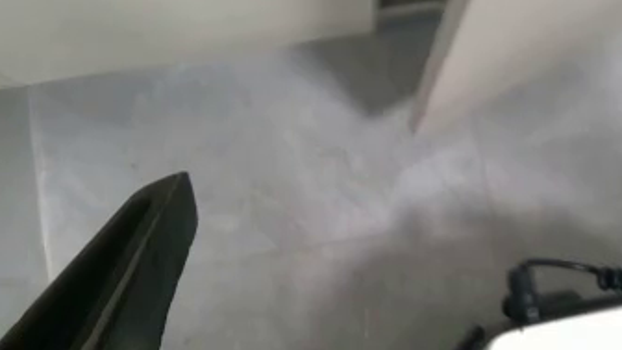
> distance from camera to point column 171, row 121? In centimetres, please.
78.0 cm
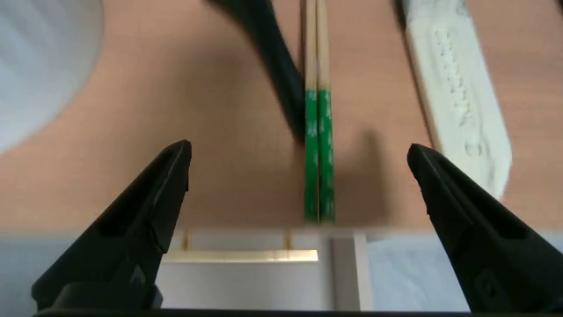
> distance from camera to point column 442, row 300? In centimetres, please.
83.9 cm
